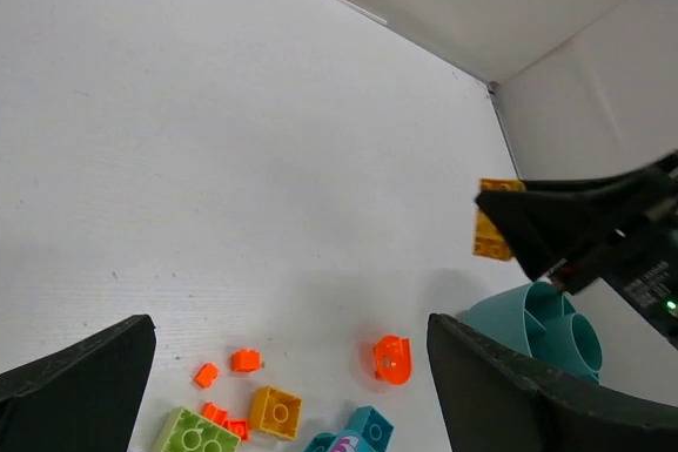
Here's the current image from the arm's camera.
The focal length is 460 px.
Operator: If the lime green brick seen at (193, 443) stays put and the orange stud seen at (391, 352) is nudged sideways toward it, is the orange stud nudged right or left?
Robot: Left.
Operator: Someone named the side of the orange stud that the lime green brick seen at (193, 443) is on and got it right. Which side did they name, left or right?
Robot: Left.
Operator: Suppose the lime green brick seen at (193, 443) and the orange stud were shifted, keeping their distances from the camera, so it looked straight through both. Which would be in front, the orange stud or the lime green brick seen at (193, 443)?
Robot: The lime green brick.
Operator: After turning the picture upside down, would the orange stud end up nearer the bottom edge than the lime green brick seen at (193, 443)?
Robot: Yes.
